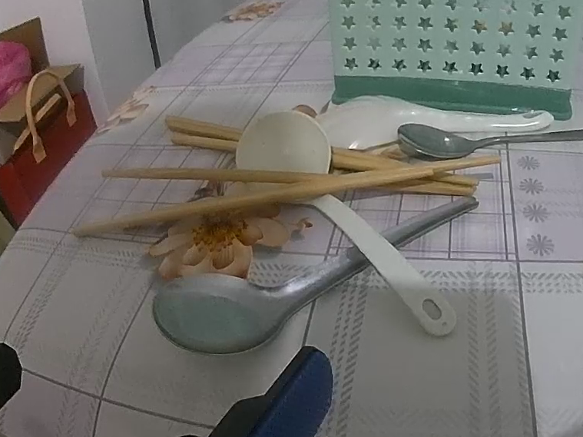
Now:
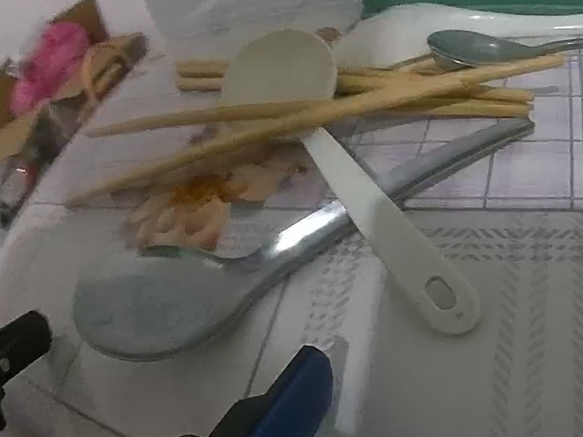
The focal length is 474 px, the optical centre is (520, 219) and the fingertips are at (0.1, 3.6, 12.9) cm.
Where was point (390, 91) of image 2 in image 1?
[380, 172]
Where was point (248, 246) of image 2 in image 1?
[274, 280]
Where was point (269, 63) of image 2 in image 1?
[278, 138]
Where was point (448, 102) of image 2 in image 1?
[419, 183]
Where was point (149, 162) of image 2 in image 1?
[165, 206]
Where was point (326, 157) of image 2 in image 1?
[343, 218]
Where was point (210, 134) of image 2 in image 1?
[215, 188]
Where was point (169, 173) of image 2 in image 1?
[187, 217]
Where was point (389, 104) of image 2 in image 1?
[379, 182]
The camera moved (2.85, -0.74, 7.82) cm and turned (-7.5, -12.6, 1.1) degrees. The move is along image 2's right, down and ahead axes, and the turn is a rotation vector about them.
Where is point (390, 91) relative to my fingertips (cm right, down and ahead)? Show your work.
In image 1: (380, 172)
Lens distortion: small
Corrected for the turn = (380, 172) rotated by (7.5, 12.6, -1.1) degrees = (485, 113)
Disparity in x = 485 - 390 = 95 px
Pixels from centre = 485 - 520 = -35 px
Depth = (focal length * move right - pixels from centre * move ahead) / disparity = (474 * 2.85 - (-35) * 7.82) / 95 = (1350.9 - (-273.7)) / 95 = 1624.6 / 95 = 17.1 cm
Right of the camera: about -4.9 cm
Down from the camera: about -4.9 cm
Offset = (right, down, depth) - fingertips = (-4.9, -4.9, 17.1) - (0.1, 3.6, 12.9) = (-5.0, -8.5, 4.2) cm
Is that point where the fingertips would close? no
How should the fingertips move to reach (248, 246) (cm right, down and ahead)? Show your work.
In image 1: (274, 280)
Lens distortion: significant, but it mostly cancels in the depth
Corrected for the turn = (274, 280) rotated by (7.5, 12.6, -1.1) degrees = (397, 218)
Disparity in x = 397 - 248 = 149 px
Pixels from centre = 397 - 520 = -123 px
Depth = (focal length * move right - pixels from centre * move ahead) / disparity = (474 * 2.85 - (-123) * 7.82) / 149 = (1350.9 - (-961.86)) / 149 = 2312.76 / 149 = 15.5 cm
Right of the camera: about -10.1 cm
Down from the camera: about 1.0 cm
Offset = (right, down, depth) - fingertips = (-10.1, 1.0, 15.5) - (0.1, 3.6, 12.9) = (-10.2, -2.6, 2.6) cm
Is that point where the fingertips would close? no
